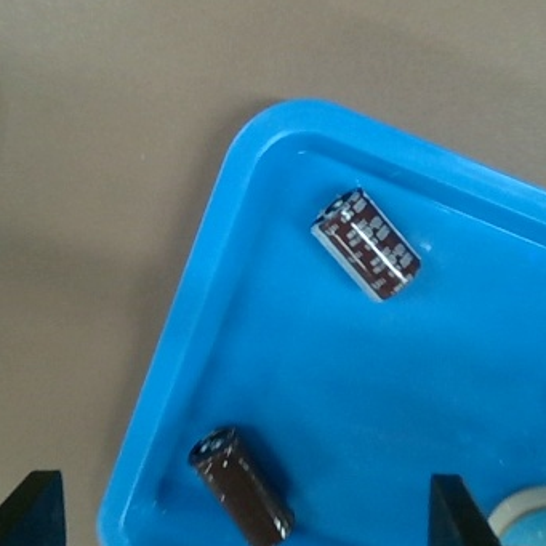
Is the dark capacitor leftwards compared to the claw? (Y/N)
Y
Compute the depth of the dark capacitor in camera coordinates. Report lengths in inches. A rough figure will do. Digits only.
12
